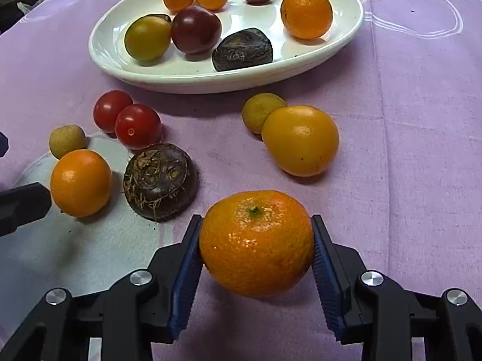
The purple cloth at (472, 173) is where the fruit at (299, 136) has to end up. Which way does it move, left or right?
Right.
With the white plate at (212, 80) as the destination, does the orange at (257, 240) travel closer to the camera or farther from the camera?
Farther.
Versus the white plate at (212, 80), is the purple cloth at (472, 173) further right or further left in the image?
Right.
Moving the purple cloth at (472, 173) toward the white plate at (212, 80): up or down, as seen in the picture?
Up.
